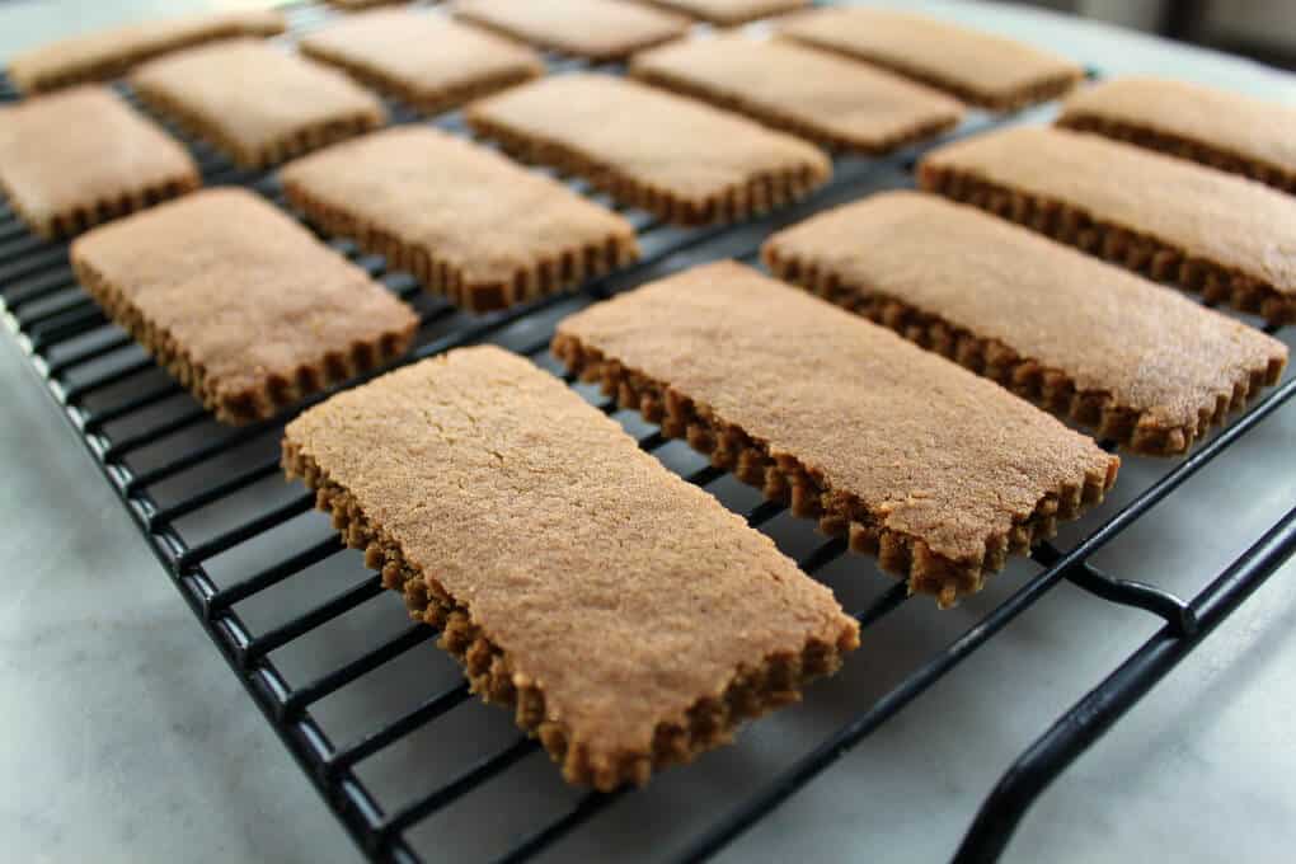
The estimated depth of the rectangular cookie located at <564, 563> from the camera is 19.9 centimeters.
